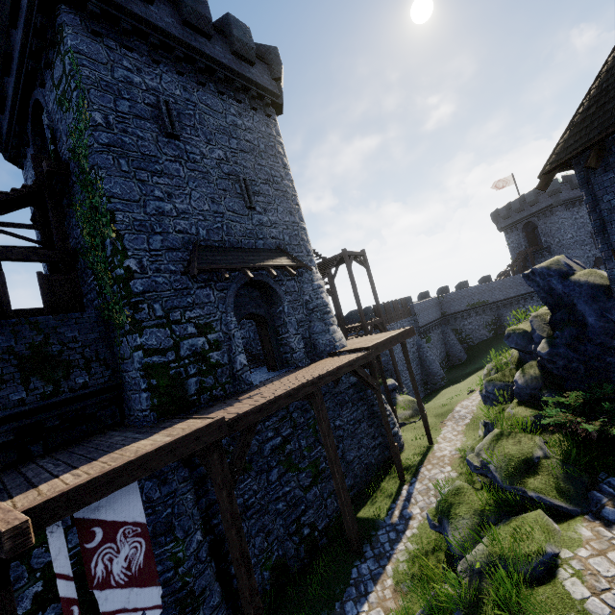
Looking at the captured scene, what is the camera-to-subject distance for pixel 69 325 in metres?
9.77

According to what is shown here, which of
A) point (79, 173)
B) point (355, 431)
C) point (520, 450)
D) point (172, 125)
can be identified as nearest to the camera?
point (520, 450)

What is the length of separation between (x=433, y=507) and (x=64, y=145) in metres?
17.3

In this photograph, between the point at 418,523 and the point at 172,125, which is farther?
the point at 172,125

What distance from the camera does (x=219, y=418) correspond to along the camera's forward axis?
24.1 ft

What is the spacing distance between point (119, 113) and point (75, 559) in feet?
46.0

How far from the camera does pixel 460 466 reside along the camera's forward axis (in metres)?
12.3

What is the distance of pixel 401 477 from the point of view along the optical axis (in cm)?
1305

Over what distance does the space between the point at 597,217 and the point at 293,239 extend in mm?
11471

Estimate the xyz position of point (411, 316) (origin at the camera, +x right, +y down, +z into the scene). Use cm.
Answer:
(1128, 99, 3328)

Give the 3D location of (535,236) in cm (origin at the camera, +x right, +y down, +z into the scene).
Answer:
(3245, -1004, 4372)

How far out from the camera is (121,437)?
8.26 m

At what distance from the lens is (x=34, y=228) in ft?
39.7

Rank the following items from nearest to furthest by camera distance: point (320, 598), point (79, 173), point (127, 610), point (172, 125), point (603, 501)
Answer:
point (127, 610), point (603, 501), point (320, 598), point (79, 173), point (172, 125)

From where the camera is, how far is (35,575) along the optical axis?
8227 mm

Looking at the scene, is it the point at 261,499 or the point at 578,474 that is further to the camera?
the point at 261,499

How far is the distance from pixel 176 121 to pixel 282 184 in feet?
19.0

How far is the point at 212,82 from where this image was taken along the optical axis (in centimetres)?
1417

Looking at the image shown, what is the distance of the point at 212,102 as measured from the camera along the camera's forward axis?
13.9 m

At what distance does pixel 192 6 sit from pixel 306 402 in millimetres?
17376

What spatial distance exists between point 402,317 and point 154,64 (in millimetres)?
26893

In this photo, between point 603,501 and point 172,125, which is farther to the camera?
point 172,125

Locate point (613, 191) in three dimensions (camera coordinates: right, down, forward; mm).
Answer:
(8211, -3107, 8250)
